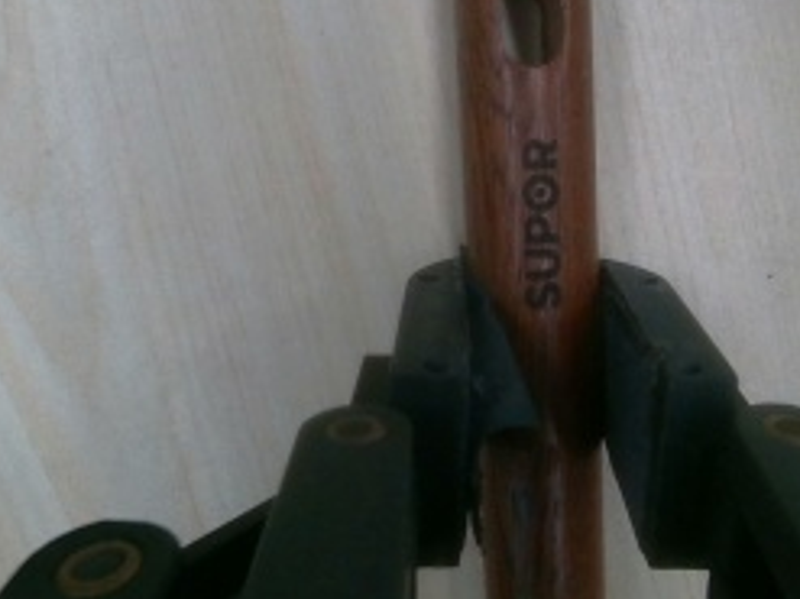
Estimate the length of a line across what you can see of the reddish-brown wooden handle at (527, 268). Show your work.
True size ≈ 1.5 cm
Edge pixels: (474, 270), (598, 266)
Size in the image = sqrt((598 - 474)^2 + (270 - 266)^2) = 124 px
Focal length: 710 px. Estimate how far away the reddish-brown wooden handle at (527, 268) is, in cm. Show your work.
Distance from the camera = focal length * true size / size in the image = 710 * 1.5 / 124 = 8.6 cm
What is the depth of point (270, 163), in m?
0.11
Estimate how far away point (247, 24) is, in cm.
10.7
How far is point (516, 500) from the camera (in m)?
0.09
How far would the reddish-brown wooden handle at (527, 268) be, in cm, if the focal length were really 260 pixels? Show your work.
Distance from the camera = focal length * true size / size in the image = 260 * 1.5 / 124 = 3.1 cm
